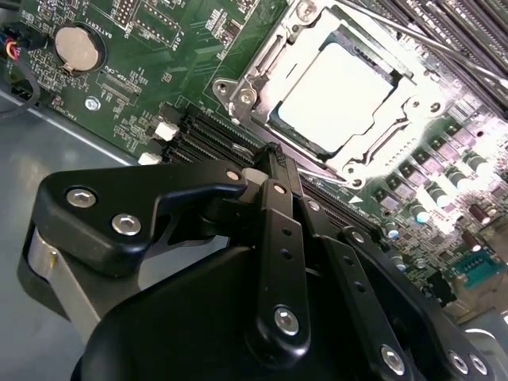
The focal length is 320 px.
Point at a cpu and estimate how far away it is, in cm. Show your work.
Pixel: (338, 87)
Opposite edges: (308, 139), (365, 63)
Span in pixels = sqrt((365 - 308)^2 + (139 - 63)^2) = 95 px
True span ≈ 4.4 cm
Distance from the camera = focal length * true span / span in pixels = 320 * 4.4 / 95 = 14.8 cm
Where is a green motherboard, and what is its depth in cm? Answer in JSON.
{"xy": [150, 48], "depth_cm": 15.2}
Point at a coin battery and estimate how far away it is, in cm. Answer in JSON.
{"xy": [78, 46], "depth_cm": 14.7}
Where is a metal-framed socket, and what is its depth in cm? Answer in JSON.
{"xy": [237, 95], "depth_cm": 15.8}
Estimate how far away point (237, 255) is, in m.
0.087
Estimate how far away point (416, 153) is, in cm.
17.6
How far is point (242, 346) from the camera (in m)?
0.064
